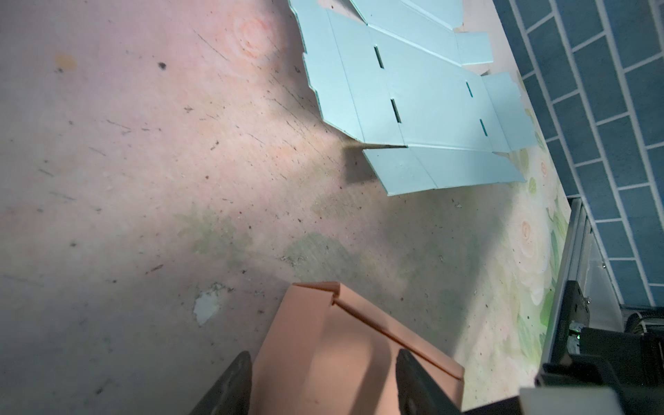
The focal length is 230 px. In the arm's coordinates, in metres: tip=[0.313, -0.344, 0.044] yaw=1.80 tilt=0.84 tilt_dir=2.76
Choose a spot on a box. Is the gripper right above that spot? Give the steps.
Box: pixel (326, 359)
Spot straight below the gripper: (321, 361)
Offset right in the picture ≈ -0.002 m
Offset up in the picture ≈ 0.004 m
Picture right, in the arm's axes = (cos(yaw), sin(yaw)) = (cos(1.80), sin(1.80)) = (-0.227, 0.974)
Picture up, in the arm's axes = (-sin(yaw), cos(yaw)) = (-0.974, -0.227)
Move = offset right * picture right + offset up * picture up = -0.002 * (-0.227, 0.974) + 0.004 * (-0.974, -0.227) = (-0.003, -0.003) m
Target = tip + move = (0.313, -0.344) + (-0.003, -0.003) = (0.310, -0.347) m
Length of the move = sqrt((-0.003)^2 + (-0.003)^2) = 0.004 m
Lined up (within 0.02 m)? 0.004 < 0.02, so yes
